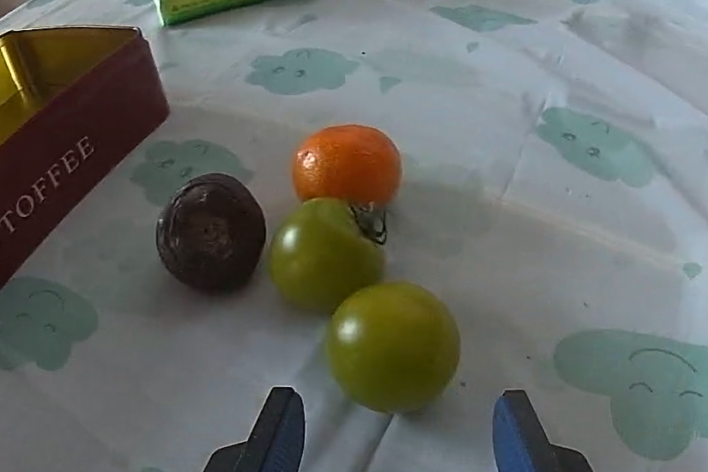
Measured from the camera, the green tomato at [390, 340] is 5.2in away.
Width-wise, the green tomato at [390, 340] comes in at 1.4in.
